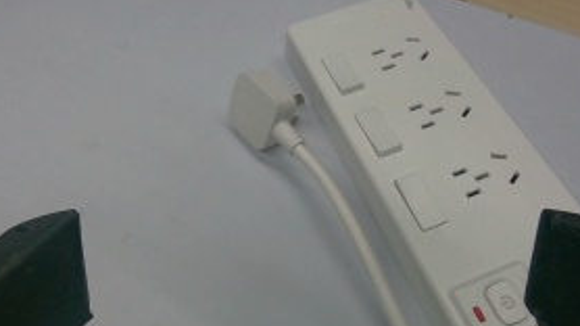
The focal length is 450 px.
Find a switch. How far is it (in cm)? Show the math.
Pixel: (412, 184)
Edge pixels: (407, 176), (433, 226)
Span in the image = sqrt((433 - 407)^2 + (226 - 176)^2) = 56 px
Actual span: about 2.8 cm
Depth = focal length * actual span / span in the image = 450 * 2.8 / 56 = 22.5 cm
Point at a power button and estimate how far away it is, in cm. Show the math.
Pixel: (503, 295)
Edge pixels: (496, 282), (516, 323)
Span in the image = sqrt((516 - 496)^2 + (323 - 282)^2) = 46 px
Actual span: about 1.8 cm
Depth = focal length * actual span / span in the image = 450 * 1.8 / 46 = 17.6 cm
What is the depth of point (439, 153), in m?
0.232
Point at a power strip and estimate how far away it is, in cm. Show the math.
Pixel: (457, 182)
Edge pixels: (370, 208), (517, 128)
Span in the image = sqrt((517 - 370)^2 + (208 - 128)^2) = 167 px
Actual span: about 8.8 cm
Depth = focal length * actual span / span in the image = 450 * 8.8 / 167 = 23.7 cm
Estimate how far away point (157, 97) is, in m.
0.291
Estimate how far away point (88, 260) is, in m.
0.243
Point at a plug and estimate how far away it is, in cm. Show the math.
Pixel: (263, 103)
Edge pixels: (246, 138), (276, 77)
Span in the image = sqrt((276 - 246)^2 + (138 - 77)^2) = 68 px
Actual span: about 3.9 cm
Depth = focal length * actual span / span in the image = 450 * 3.9 / 68 = 25.8 cm
